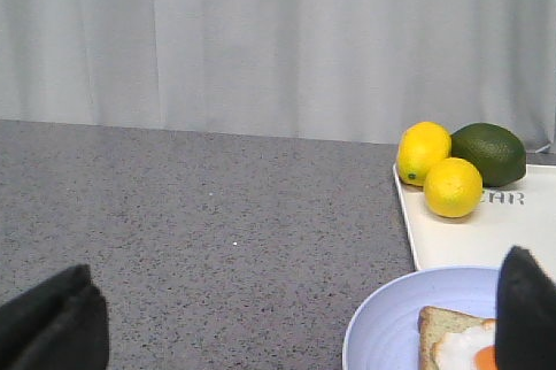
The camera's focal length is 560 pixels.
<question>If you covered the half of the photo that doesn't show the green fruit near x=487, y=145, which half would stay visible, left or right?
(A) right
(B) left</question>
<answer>(A)</answer>
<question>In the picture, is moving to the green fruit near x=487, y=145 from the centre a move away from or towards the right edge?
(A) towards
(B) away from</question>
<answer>(A)</answer>
